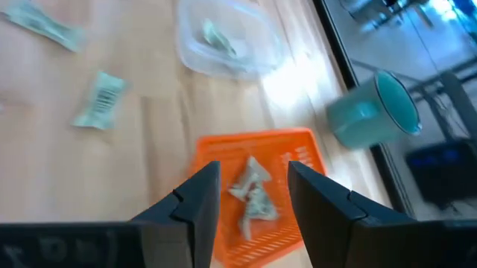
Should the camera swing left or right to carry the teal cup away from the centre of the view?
Left
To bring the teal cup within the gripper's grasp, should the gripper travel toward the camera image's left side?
No
